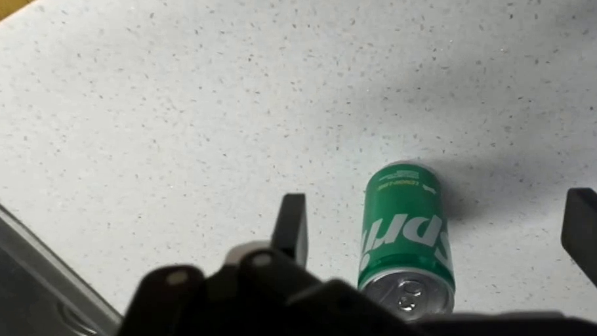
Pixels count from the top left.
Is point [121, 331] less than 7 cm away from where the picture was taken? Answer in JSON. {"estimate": false}
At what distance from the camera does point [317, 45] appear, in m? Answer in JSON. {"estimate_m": 0.289}
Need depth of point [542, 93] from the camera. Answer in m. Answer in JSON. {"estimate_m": 0.278}
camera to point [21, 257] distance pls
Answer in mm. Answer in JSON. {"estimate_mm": 460}
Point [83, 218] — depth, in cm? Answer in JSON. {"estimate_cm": 41.3}
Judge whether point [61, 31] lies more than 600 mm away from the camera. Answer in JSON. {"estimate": false}
